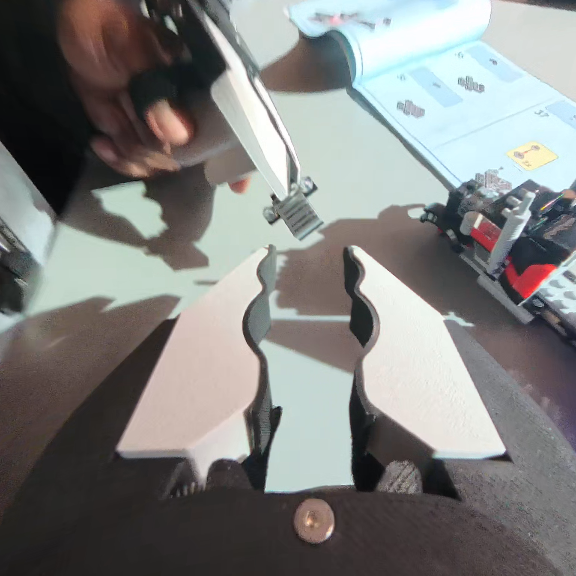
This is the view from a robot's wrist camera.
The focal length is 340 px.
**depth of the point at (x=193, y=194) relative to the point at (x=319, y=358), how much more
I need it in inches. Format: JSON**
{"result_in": 3.0}

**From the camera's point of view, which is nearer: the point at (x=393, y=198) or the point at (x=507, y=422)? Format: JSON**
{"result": "point at (x=507, y=422)"}

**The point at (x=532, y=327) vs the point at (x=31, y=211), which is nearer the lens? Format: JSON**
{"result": "point at (x=532, y=327)"}

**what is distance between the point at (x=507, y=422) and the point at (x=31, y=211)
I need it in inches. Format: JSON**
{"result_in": 11.0}

